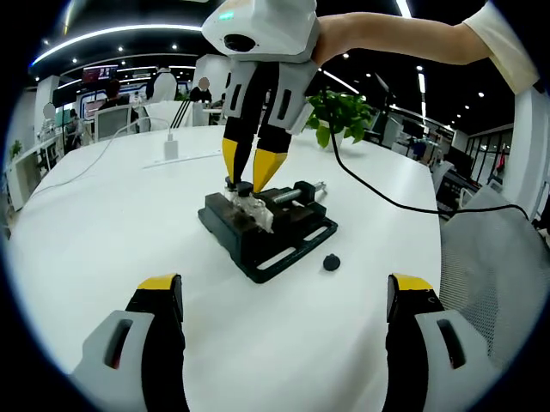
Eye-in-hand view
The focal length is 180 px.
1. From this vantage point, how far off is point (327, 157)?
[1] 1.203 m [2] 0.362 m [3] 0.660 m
[3] 0.660 m
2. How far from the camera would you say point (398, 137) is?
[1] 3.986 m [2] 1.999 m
[1] 3.986 m
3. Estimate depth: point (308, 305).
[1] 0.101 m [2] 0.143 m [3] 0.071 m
[2] 0.143 m
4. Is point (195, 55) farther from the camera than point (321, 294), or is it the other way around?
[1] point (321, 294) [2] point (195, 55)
[2] point (195, 55)
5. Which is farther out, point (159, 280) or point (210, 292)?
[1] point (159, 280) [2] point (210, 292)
[2] point (210, 292)
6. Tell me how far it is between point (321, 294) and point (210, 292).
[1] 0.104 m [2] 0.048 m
[1] 0.104 m
